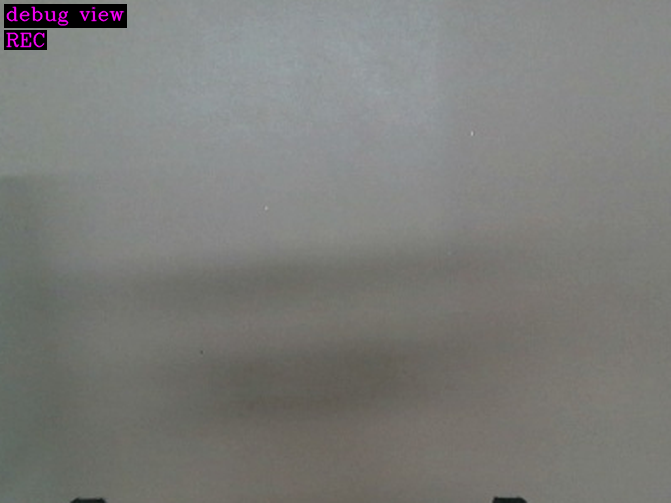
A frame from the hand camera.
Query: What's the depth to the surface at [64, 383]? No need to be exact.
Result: ~20 inches.
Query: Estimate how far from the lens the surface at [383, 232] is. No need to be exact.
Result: ~20 inches.
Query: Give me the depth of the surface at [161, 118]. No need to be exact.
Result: ~19 inches.
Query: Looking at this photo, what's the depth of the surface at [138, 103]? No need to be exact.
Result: ~19 inches.
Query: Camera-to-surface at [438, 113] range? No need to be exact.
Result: ~19 inches.
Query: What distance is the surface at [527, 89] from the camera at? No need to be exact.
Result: ~19 inches.
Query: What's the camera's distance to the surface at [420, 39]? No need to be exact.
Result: ~19 inches.
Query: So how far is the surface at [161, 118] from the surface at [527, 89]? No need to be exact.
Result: ~11 inches.
